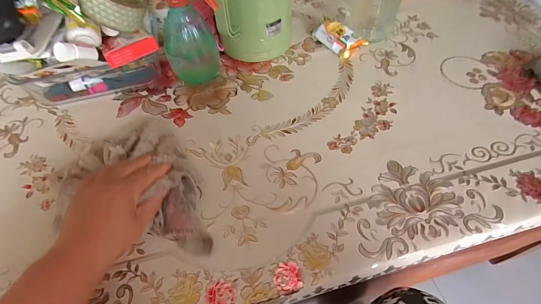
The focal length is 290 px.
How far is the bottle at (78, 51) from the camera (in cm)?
38.8
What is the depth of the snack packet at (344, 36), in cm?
52.9
